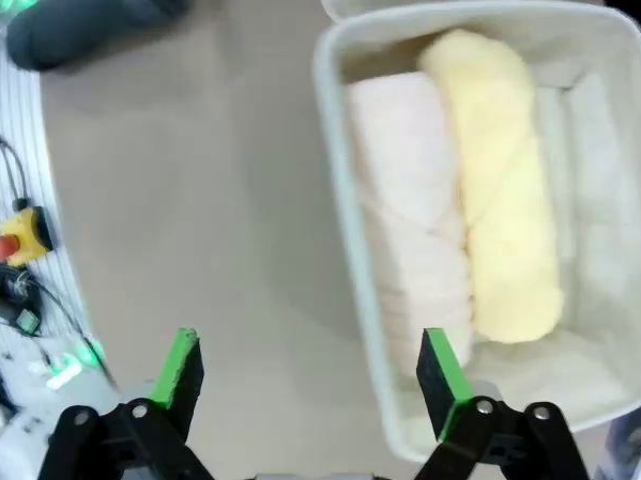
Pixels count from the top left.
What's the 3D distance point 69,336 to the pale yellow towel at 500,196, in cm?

67.1 cm or so.

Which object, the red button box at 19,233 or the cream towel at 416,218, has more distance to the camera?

The red button box is farther.

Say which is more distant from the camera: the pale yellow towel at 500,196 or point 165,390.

It would be the pale yellow towel at 500,196.

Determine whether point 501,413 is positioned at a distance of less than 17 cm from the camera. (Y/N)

Y

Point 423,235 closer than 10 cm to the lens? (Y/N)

N

